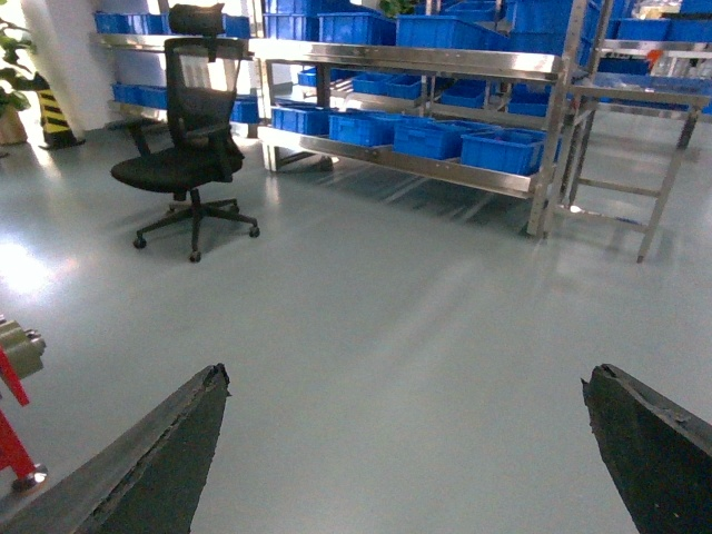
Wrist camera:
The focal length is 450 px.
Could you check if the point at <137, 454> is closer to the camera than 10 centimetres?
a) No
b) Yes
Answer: b
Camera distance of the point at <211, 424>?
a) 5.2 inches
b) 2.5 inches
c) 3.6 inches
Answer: c
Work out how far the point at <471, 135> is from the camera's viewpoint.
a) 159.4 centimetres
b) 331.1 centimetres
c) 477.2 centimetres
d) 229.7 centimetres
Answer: d
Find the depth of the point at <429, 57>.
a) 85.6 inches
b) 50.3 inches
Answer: a
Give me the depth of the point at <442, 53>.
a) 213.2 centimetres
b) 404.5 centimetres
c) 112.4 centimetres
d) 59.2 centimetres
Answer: a
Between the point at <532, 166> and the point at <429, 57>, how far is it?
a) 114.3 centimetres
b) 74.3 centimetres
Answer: b
